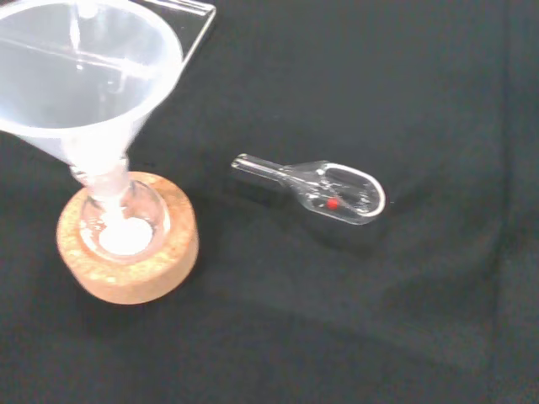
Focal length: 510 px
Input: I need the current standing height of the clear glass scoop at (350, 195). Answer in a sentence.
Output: I'd say 2.6 cm.
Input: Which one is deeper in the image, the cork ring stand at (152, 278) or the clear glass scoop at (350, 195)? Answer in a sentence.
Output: The clear glass scoop, it's more distant.
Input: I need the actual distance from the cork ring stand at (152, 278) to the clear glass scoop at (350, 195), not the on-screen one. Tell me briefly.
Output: About 14.2 cm apart.
